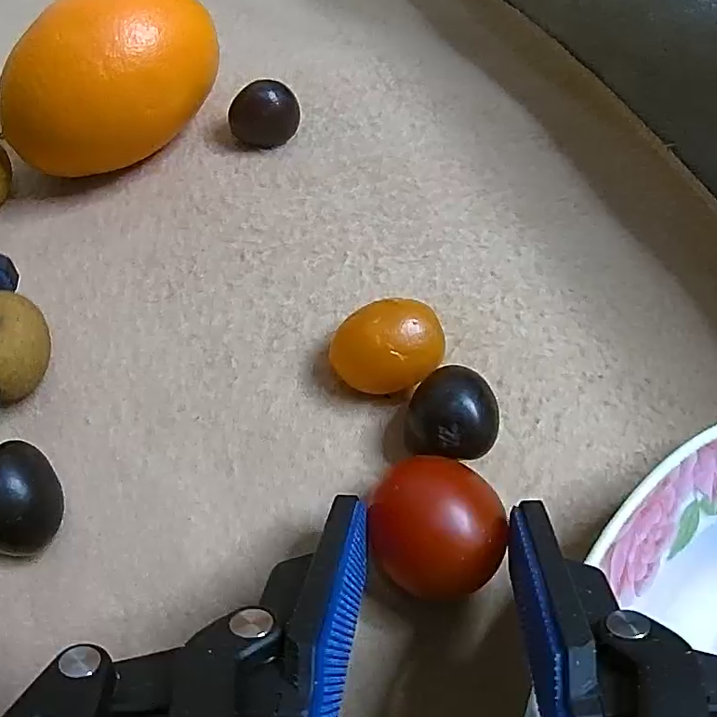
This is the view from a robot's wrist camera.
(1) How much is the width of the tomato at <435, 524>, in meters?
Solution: around 0.031 meters
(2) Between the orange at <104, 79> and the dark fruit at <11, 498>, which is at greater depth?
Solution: the orange
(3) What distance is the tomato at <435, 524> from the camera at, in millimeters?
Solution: around 115 millimeters
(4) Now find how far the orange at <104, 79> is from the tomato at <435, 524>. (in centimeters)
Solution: around 14.4 centimeters
